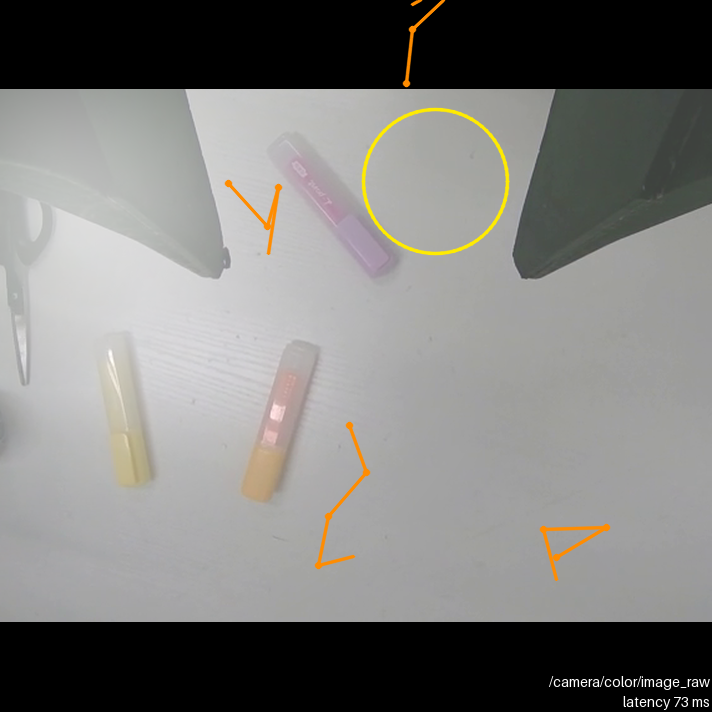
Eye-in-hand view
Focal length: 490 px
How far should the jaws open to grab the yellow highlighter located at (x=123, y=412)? Somewhere near 2.4 cm.
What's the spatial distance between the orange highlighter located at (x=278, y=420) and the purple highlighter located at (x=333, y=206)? It's about 15.5 cm.
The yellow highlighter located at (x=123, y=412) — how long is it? I'd say 11.8 cm.
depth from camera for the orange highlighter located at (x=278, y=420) 34.8 cm.
